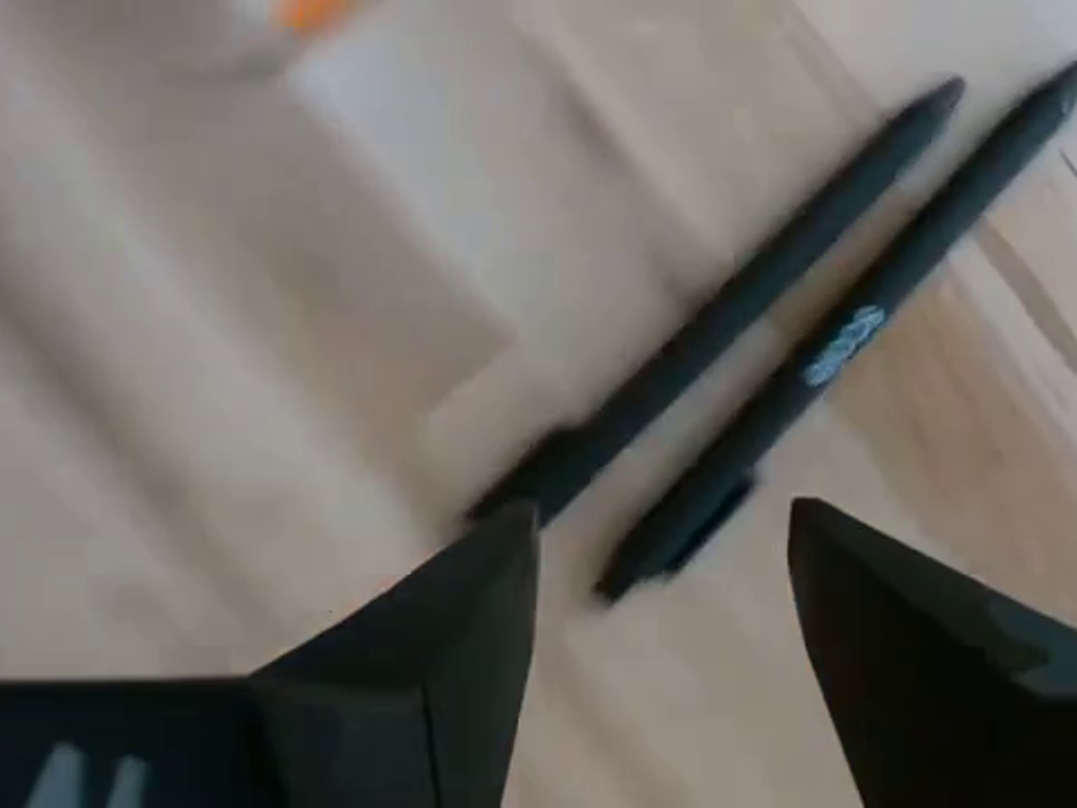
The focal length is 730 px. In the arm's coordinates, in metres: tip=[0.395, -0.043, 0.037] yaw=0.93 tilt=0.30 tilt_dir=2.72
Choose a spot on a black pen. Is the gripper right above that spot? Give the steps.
Black pen: at (712, 485)
Going straight down, the gripper lands at: (666, 478)
Offset right in the image ≈ 0.010 m
Offset up in the image ≈ -0.001 m
Image right, in the arm's axes = (cos(yaw), sin(yaw)) = (cos(0.93), sin(0.93)) = (0.598, 0.802)
Image up, in the arm's axes = (-sin(yaw), cos(yaw)) = (-0.802, 0.598)
Move = offset right × image right + offset up × image up = 0.010 × (0.598, 0.802) + (-0.001) × (-0.802, 0.598) = (0.007, 0.007) m
Target = tip + move = (0.395, -0.043) + (0.007, 0.007) = (0.402, -0.036) m
Distance to move = √(0.007² + 0.007²) = 0.010 m
Lined up (within 0.02 m)? 0.010 < 0.02, so yes
